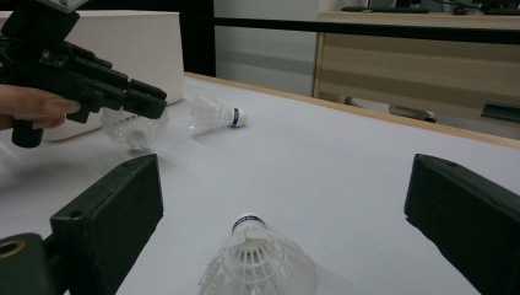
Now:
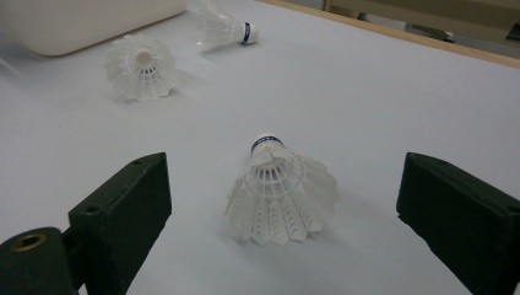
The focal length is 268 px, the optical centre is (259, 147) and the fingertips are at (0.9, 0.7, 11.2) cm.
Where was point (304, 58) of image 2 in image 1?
[290, 138]
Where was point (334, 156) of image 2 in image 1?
[319, 235]
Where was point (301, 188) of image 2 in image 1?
[283, 272]
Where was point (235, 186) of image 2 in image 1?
[211, 271]
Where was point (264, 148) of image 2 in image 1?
[243, 228]
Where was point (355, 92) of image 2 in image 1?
[339, 170]
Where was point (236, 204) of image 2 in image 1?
[211, 292]
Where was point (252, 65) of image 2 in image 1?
[239, 146]
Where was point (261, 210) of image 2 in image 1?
out of view
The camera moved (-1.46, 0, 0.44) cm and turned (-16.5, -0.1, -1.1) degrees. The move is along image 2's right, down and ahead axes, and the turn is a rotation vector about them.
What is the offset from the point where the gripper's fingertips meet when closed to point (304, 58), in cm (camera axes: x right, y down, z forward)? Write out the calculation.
Same point in image 1: (290, 138)
Lens distortion: small, but the parallax is too slight for a reliable depth
Depth ≈ 34.1 cm
Right of the camera = (x - centre x) · depth / focal length = (304 - 259) · 34.1 / 268 = 5.7 cm
Down from the camera = (y - centre y) · depth / focal length = (58 - 147) · 34.1 / 268 = -11.3 cm
From the fingertips = (right, down, depth) - fingertips = (5.7, -11.3, 34.1) - (0.9, 0.7, 11.2) = (4.8, -12.0, 22.9) cm
Between the fingers? no
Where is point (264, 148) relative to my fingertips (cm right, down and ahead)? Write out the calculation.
Same point in image 1: (243, 228)
Lens distortion: small
With the camera's turn undone = (243, 228) rotated by (16.5, 0.1, 1.1) degrees = (243, 148)
Parallax in x = 243 - 264 = -21 px
Pixels from centre = 243 - 259 = -16 px
Depth = (focal length · move right - pixels from centre · move ahead) / parallax = (268 · (-1.46) - (-16) · 0.44) / (-21) = (-391.28 - (-7.04)) / (-21) = -384.24 / (-21) = 18.3 cm
Right of the camera = (x - centre x) · depth / focal length = (264 - 259) · 18.3 / 268 = 0.3 cm
Down from the camera = (y - centre y) · depth / focal length = (148 - 147) · 18.3 / 268 = 0.1 cm
From the fingertips = (right, down, depth) - fingertips = (0.3, 0.1, 18.3) - (0.9, 0.7, 11.2) = (-0.6, -0.6, 7.1) cm
Between the fingers? no
